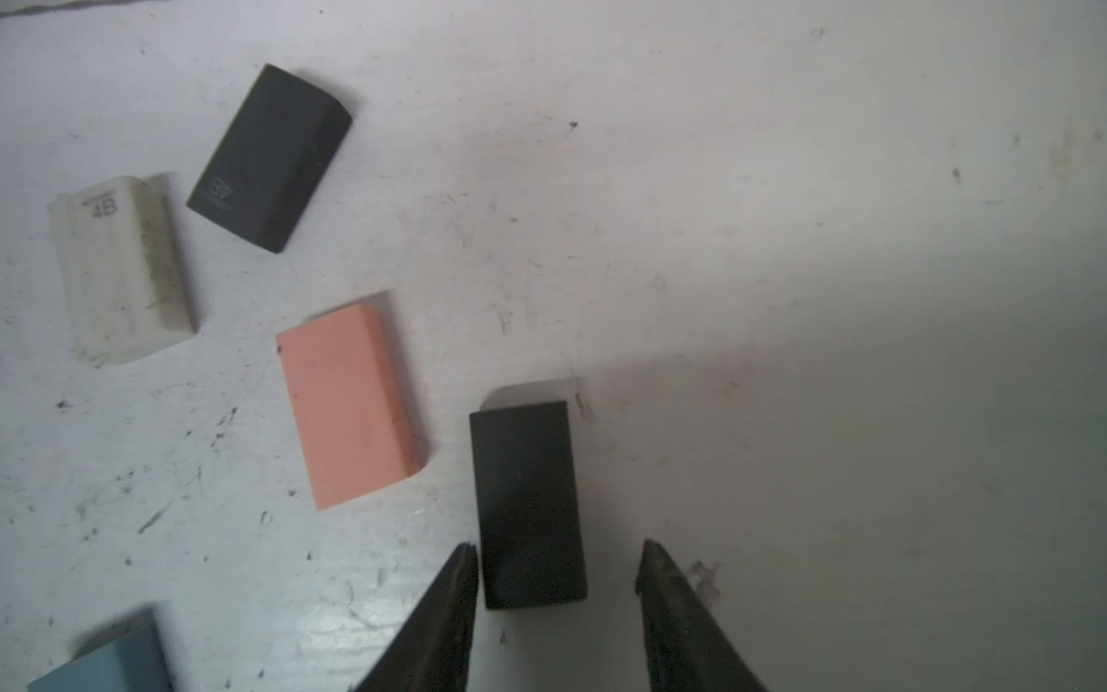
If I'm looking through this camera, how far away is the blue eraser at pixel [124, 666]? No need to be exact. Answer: approx. 0.10 m
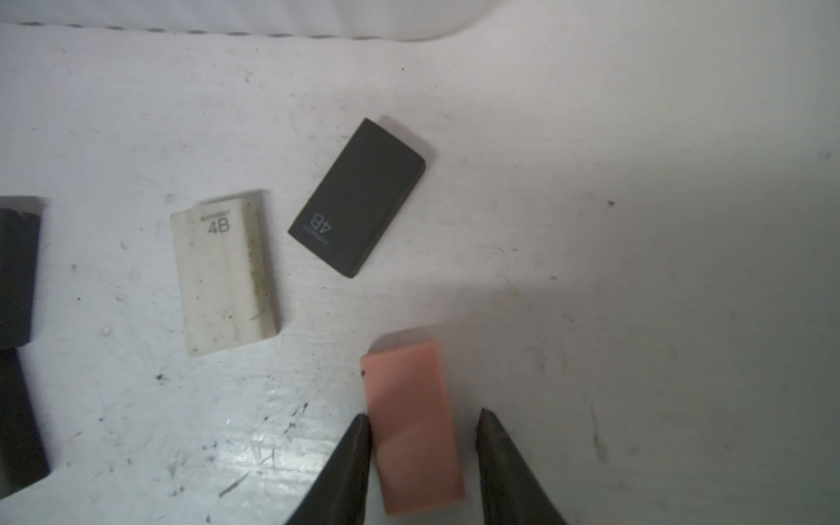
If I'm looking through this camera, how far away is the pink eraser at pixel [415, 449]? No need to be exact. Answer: approx. 0.09 m
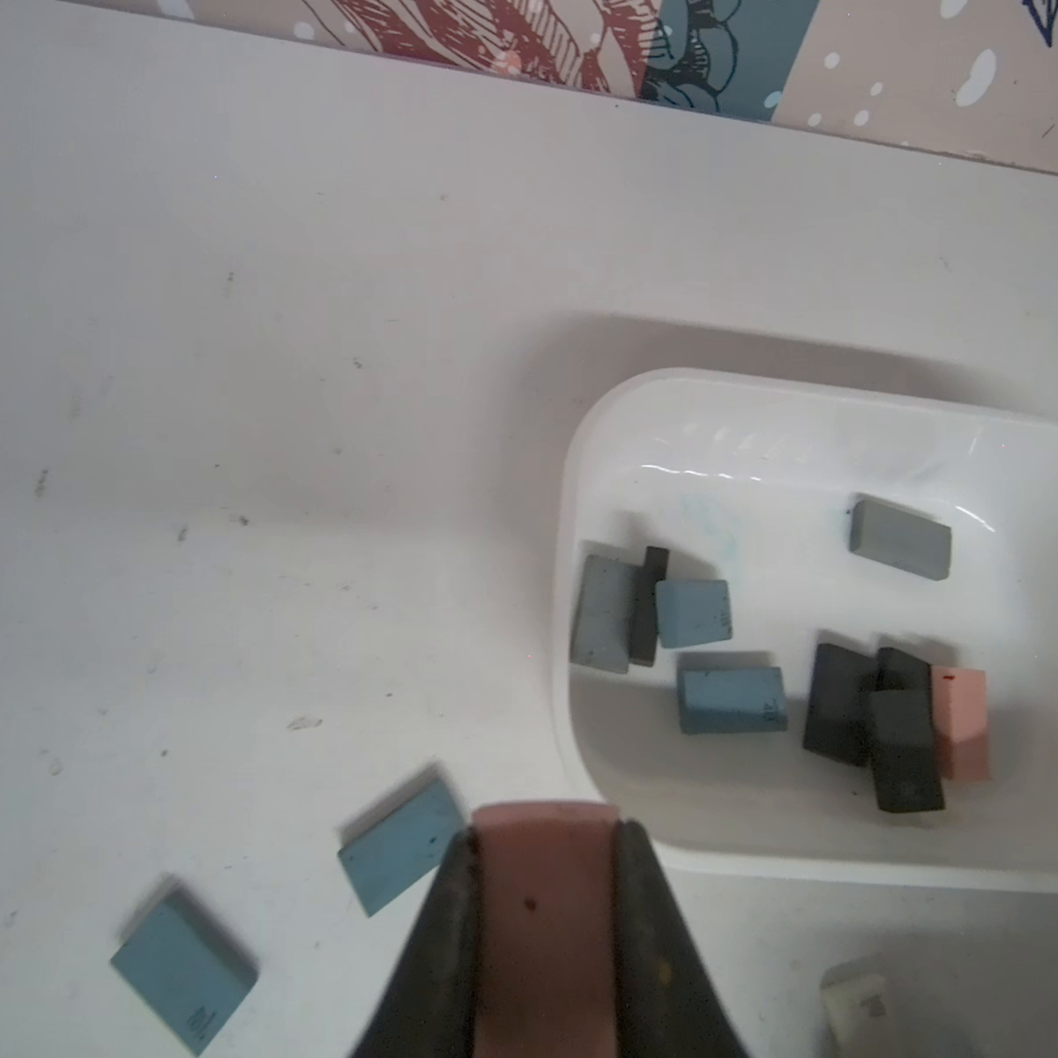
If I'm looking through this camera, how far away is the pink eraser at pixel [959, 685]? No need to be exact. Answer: approx. 0.26 m
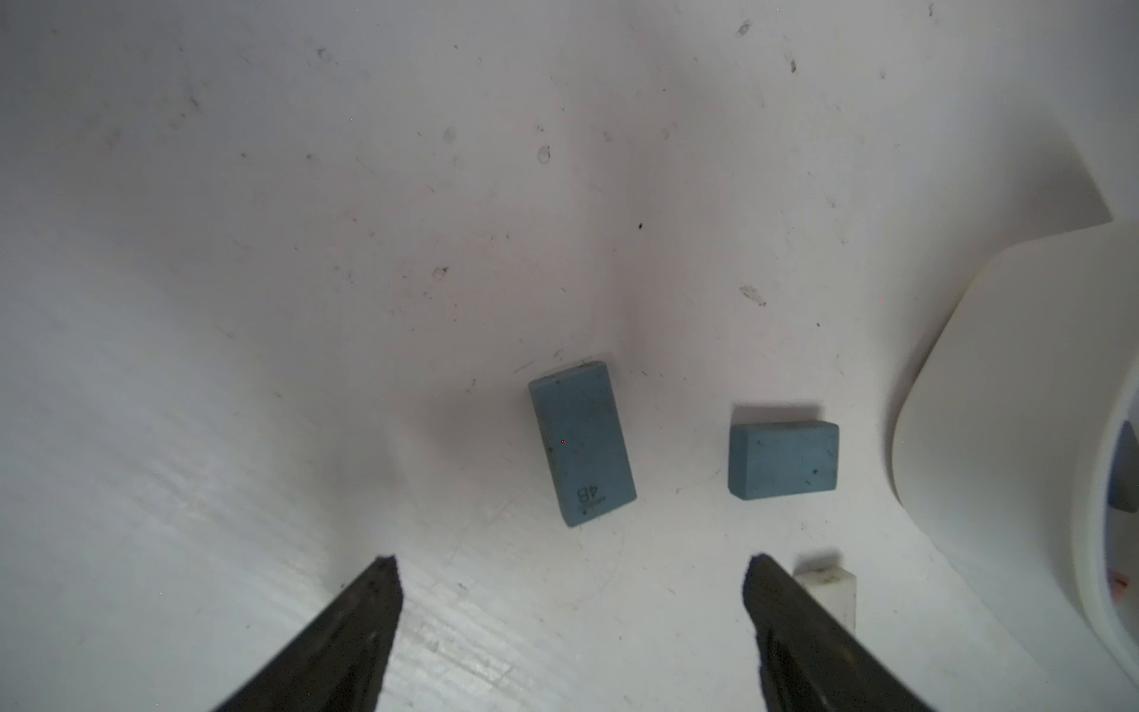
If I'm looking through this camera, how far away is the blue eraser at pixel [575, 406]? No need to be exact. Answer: approx. 0.12 m
